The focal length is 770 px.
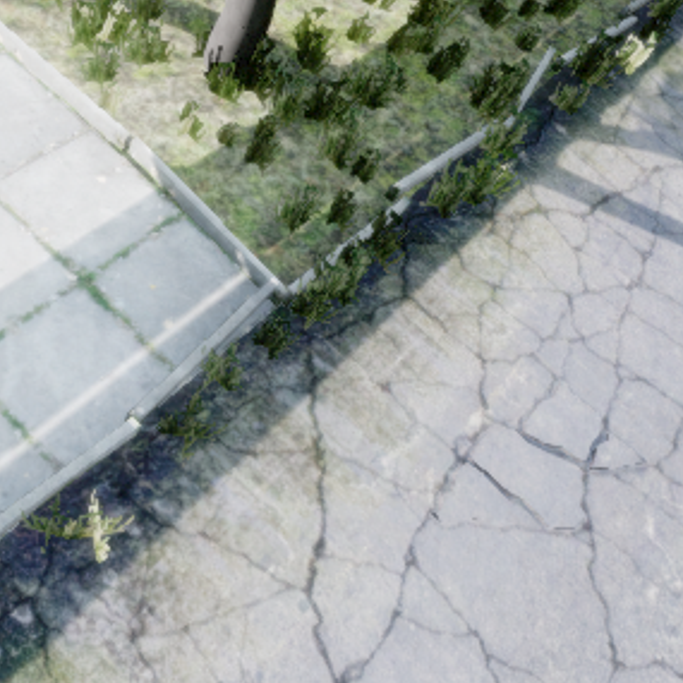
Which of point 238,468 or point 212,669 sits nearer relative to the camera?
point 212,669

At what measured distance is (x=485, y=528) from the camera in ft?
17.0

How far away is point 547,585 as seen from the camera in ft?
16.9

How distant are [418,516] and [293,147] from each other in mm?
3108

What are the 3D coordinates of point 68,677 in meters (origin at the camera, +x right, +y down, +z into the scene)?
(-1.41, 1.73, 3.70)

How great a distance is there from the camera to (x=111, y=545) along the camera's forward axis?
4.13 meters

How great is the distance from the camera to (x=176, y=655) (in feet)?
13.1

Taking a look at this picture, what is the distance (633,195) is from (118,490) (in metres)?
5.57

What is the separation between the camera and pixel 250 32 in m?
6.07

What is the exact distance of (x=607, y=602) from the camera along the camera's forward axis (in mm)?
5279

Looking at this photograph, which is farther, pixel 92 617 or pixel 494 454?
pixel 494 454

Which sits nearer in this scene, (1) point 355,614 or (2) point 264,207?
(1) point 355,614

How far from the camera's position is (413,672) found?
450 cm

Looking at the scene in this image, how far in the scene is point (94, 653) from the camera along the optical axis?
3.81 meters

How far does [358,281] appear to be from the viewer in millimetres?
5428

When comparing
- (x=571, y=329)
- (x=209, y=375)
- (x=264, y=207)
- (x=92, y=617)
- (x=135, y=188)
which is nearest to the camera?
(x=92, y=617)

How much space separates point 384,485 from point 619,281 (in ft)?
10.2

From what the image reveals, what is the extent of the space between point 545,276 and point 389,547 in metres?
2.86

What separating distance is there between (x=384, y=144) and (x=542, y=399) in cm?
248

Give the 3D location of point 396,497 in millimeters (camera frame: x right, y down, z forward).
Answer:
(314, 1004, 5042)

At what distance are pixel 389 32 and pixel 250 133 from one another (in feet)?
7.20

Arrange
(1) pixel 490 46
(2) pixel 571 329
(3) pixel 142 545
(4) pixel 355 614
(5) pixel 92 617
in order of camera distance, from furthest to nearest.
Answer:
(1) pixel 490 46 → (2) pixel 571 329 → (4) pixel 355 614 → (3) pixel 142 545 → (5) pixel 92 617

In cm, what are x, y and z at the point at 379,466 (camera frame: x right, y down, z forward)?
(21, 82, 511)
